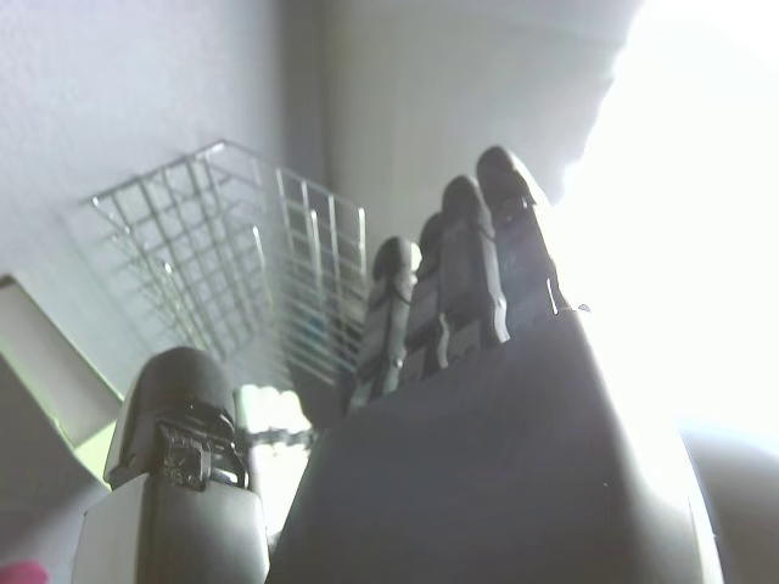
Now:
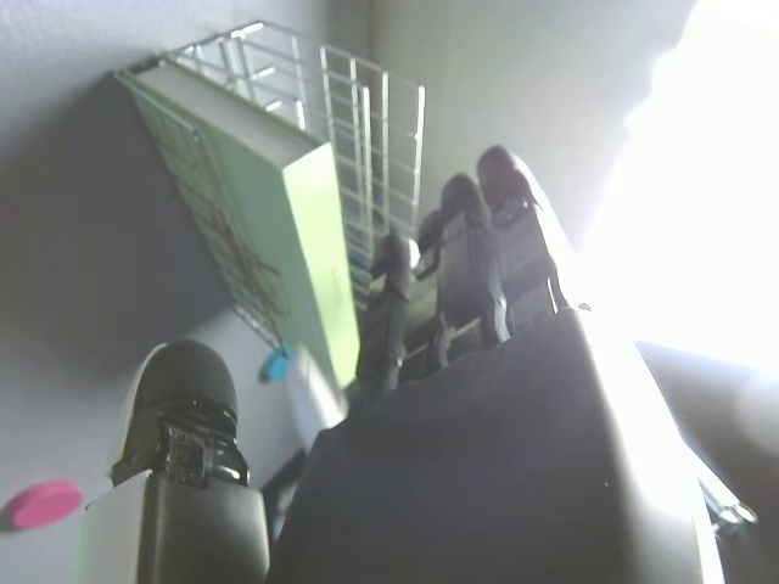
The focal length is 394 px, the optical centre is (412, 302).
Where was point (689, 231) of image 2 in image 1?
[609, 303]
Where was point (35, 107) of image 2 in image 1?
[19, 234]
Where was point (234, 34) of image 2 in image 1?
[199, 155]
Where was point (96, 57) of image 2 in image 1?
[75, 188]
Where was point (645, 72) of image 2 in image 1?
[557, 178]
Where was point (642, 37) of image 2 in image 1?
[551, 152]
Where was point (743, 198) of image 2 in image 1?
[649, 278]
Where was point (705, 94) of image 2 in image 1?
[607, 196]
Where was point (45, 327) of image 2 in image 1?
[17, 419]
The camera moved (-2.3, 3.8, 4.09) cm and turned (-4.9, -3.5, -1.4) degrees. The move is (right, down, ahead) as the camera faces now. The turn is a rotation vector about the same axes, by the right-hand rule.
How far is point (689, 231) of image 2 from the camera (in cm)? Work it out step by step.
In image 1: (609, 303)
Lens distortion: small
Corrected for the turn = (609, 303) rotated by (4.9, 3.5, 1.4) degrees = (641, 274)
Disparity in x = 641 - 689 = -48 px
Pixels from centre = 641 - 412 = 229 px
Depth = (focal length · move right - pixels from centre · move ahead) / disparity = (394 · (-2.3) - 229 · 4.09) / (-48) = (-906.2 - 936.61) / (-48) = -1842.81 / (-48) = 38.4 cm
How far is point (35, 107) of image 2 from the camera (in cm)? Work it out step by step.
In image 1: (19, 234)
Lens distortion: too large to triangulate
Depth by eye ≈ 21.1 cm
